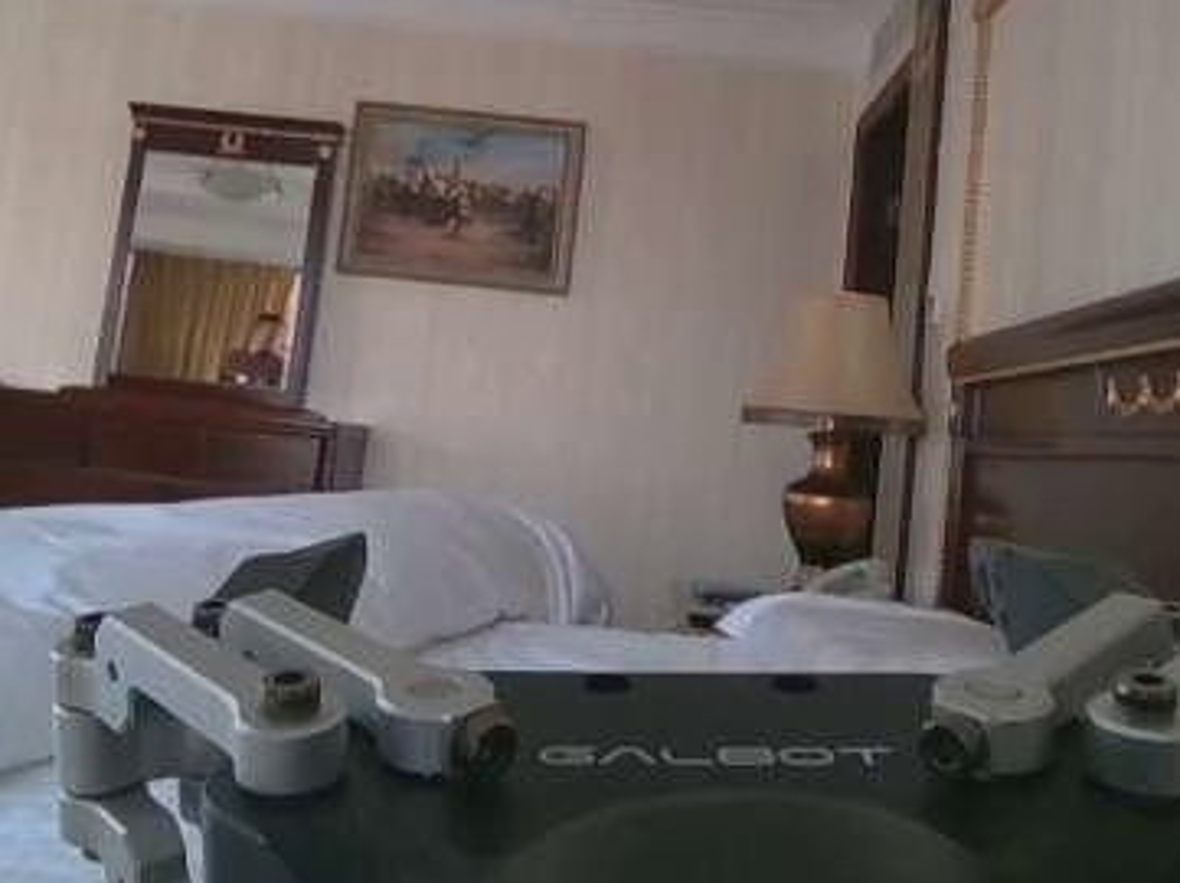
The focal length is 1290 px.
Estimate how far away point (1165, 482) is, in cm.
161.0
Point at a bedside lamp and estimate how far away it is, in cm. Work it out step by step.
Location: (838, 380)
Edge pixels: (796, 302), (868, 533)
Apparent size = √((868 - 796)² + (533 - 302)²) = 242 px
Actual size ≈ 56.0 cm
Depth = focal length × actual size / apparent size = 1290 × 56.0 / 242 = 298.5 cm
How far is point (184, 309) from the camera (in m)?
4.307
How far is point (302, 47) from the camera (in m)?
4.473
